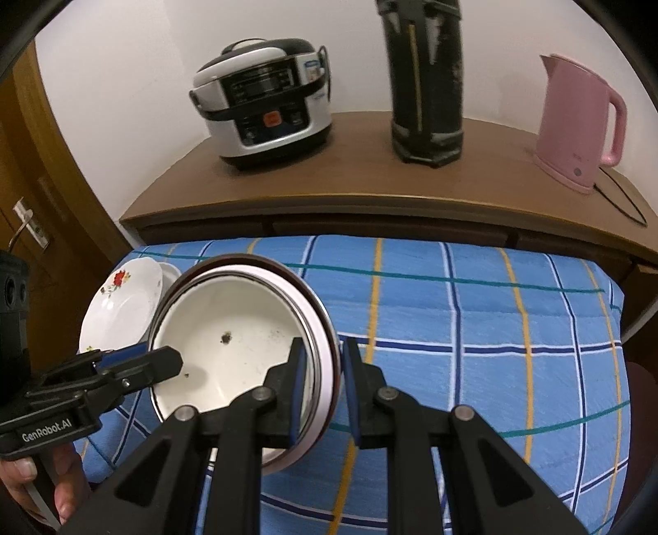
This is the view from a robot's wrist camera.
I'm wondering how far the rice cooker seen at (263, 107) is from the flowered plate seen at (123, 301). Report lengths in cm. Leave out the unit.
34.5
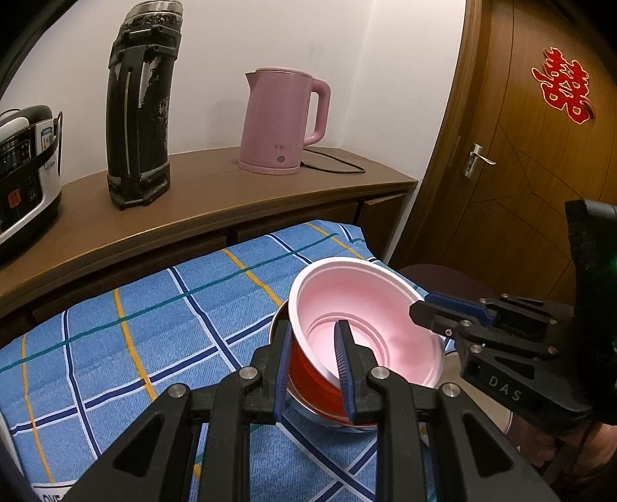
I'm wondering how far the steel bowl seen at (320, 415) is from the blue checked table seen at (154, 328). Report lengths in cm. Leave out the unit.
17.3
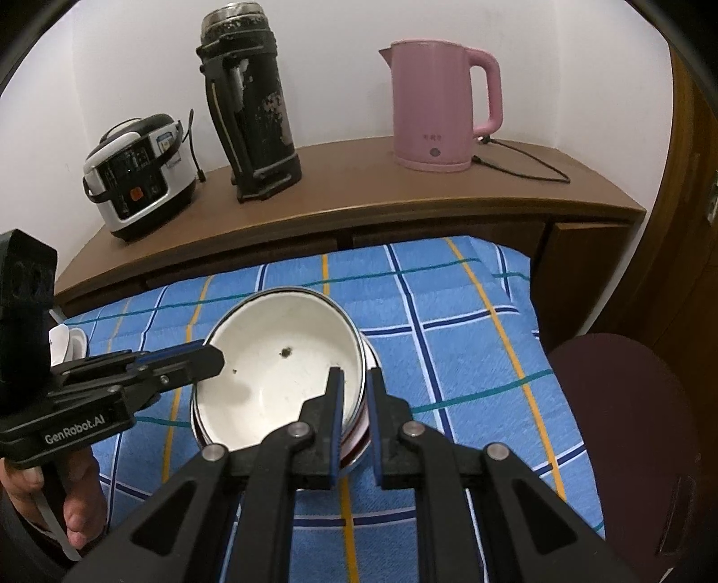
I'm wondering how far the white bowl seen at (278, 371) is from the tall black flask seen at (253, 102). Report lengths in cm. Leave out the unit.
35.3
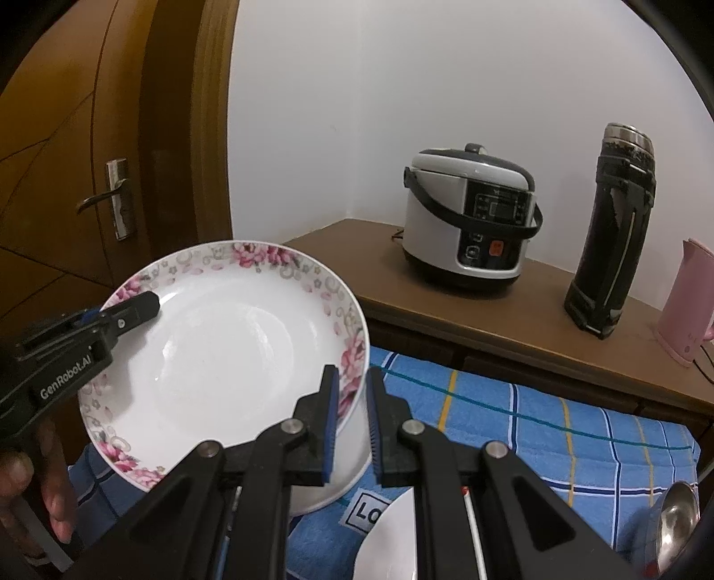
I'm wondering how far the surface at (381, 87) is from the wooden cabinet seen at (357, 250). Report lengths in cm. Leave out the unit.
45.3
